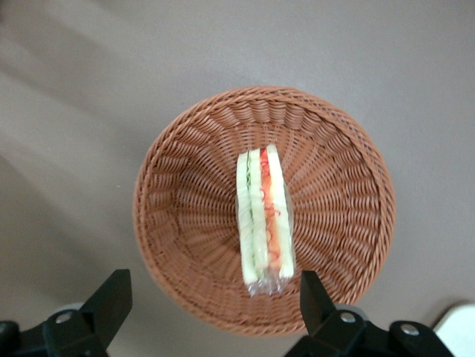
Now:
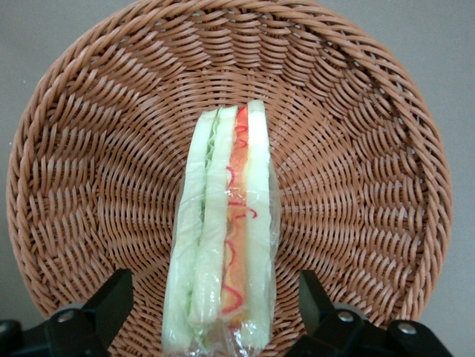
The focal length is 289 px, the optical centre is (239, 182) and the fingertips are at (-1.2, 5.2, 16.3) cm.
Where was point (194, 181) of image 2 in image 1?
[244, 199]
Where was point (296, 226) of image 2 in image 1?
[305, 216]
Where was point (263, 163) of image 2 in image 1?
[280, 184]
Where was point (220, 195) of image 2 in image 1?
[259, 205]
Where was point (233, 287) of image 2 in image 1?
[273, 250]
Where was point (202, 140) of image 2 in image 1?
[242, 173]
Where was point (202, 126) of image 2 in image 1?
[241, 164]
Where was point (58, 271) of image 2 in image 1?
[164, 260]
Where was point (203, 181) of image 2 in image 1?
[248, 198]
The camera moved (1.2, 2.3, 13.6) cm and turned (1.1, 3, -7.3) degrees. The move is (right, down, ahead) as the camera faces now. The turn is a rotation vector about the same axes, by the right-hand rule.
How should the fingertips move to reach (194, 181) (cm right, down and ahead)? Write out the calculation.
Same point in image 1: (244, 199)
Lens distortion: small
Corrected for the turn = (244, 199) rotated by (-1.1, -3, 7.3) degrees = (226, 204)
Shift in x = 226 - 194 = 32 px
Pixels from centre = 226 - 239 = -13 px
Depth = (focal length × move right - pixels from centre × move ahead) / shift = (289 × 1.2 - (-13) × 13.6) / 32 = (346.8 - (-176.8)) / 32 = 523.6 / 32 = 16.4 cm
Right of the camera = (x - centre x) × depth / focal length = (194 - 239) × 16.4 / 289 = -2.6 cm
Down from the camera = (y - centre y) × depth / focal length = (181 - 182) × 16.4 / 289 = -0.1 cm
From the fingertips = (right, down, depth) - fingertips = (-2.6, -0.1, 16.4) - (-1.2, 5.2, 16.3) = (-1.4, -5.3, 0.1) cm
Would the fingertips close on that exact spot? no
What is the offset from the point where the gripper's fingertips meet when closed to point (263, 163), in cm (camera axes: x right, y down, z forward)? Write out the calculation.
Same point in image 1: (280, 184)
Lens distortion: small
Corrected for the turn = (280, 184) rotated by (-1.1, -3, 7.3) degrees = (264, 194)
Shift in y = 194 - 163 = 31 px
Pixels from centre = 194 - 182 = 12 px
Depth = (focal length × move down - pixels from centre × move ahead) / shift = (289 × 2.3 - 12 × 13.6) / 31 = (664.7 - 163.2) / 31 = 501.5 / 31 = 16.2 cm
Right of the camera = (x - centre x) × depth / focal length = (263 - 239) × 16.2 / 289 = 1.3 cm
Down from the camera = (y - centre y) × depth / focal length = (163 - 182) × 16.2 / 289 = -1.1 cm
From the fingertips = (right, down, depth) - fingertips = (1.3, -1.1, 16.2) - (-1.2, 5.2, 16.3) = (2.5, -6.3, -0.1) cm
Would the fingertips close on that exact spot? no
